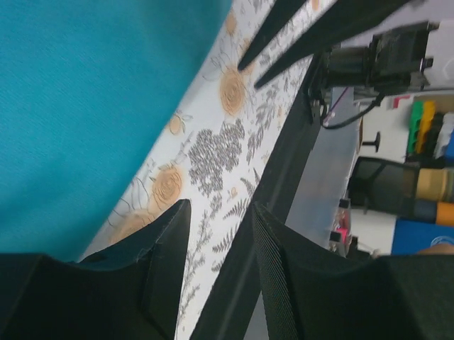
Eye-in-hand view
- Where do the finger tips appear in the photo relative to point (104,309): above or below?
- In the photo, the finger tips are above point (104,309).
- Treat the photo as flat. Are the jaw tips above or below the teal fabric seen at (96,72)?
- The jaw tips appear below the teal fabric seen at (96,72) in the photo.
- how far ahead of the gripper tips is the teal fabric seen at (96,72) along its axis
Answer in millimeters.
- 33 millimeters more.
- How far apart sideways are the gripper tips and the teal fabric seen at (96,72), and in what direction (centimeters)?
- Maybe 5.5 centimeters to the left.
